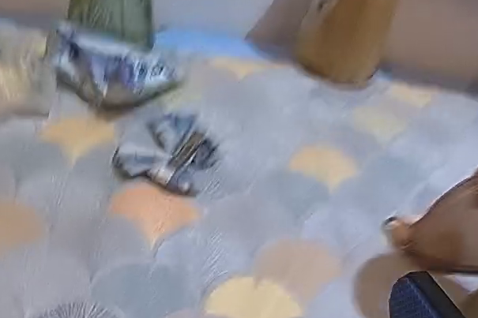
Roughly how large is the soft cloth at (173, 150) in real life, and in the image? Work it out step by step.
Real size ≈ 7.4 cm
Edge pixels: (124, 134), (214, 163)
Size in pixels = sqrt((214 - 124)^2 + (163 - 134)^2) = 95 px
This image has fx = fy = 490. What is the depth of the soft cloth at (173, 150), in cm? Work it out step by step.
Distance = focal length * real size / size in pixels = 490 * 7.4 / 95 = 38.2 cm
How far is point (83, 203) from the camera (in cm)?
32.2
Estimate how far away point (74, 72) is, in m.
0.403
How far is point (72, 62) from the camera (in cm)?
40.6
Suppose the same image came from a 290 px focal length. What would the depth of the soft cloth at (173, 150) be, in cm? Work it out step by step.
Distance = focal length * real size / size in pixels = 290 * 7.4 / 95 = 22.6 cm
